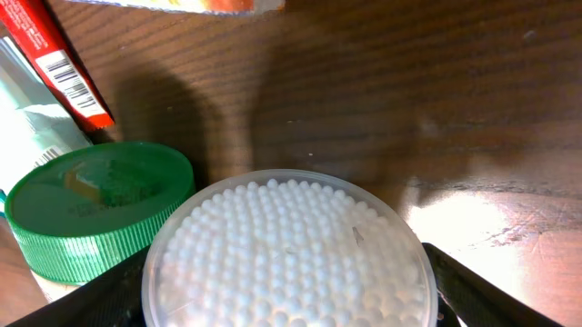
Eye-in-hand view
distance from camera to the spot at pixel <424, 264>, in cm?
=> I'd estimate 8 cm.
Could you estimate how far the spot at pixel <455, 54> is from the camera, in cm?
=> Approximately 8 cm.
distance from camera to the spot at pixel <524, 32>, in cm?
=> I'd say 7 cm.
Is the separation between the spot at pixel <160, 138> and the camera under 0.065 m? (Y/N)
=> N.
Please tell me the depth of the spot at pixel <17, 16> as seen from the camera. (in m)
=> It's 0.13 m away.
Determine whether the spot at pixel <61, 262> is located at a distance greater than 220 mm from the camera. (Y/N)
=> N.
